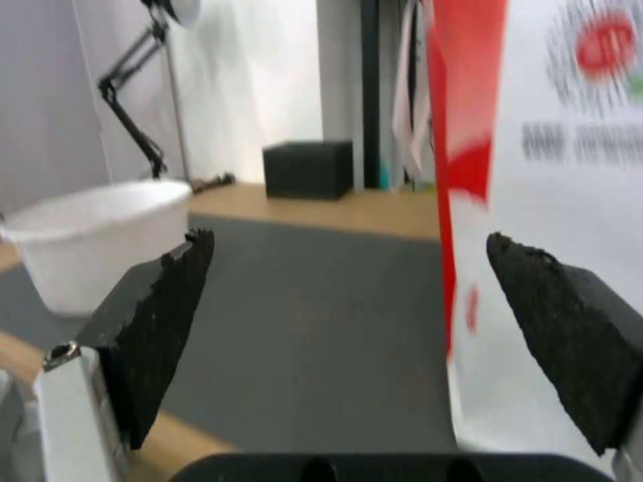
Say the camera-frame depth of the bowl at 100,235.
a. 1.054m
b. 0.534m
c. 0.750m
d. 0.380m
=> d. 0.380m
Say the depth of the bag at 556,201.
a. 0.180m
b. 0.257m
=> a. 0.180m
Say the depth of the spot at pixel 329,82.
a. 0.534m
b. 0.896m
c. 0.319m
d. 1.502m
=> b. 0.896m
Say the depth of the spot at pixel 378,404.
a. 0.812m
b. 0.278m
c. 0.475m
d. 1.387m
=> b. 0.278m
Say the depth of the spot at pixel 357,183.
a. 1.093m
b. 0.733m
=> a. 1.093m
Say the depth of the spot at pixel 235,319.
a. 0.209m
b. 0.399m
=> b. 0.399m
